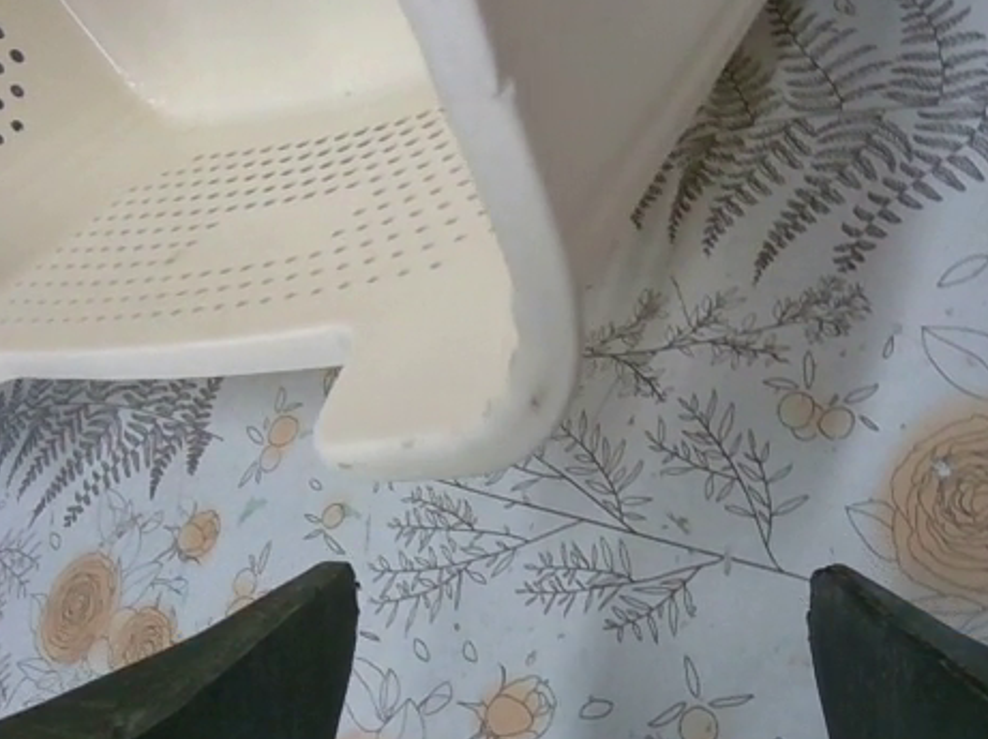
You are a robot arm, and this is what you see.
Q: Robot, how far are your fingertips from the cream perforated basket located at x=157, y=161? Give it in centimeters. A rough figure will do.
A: 32 cm in a straight line.
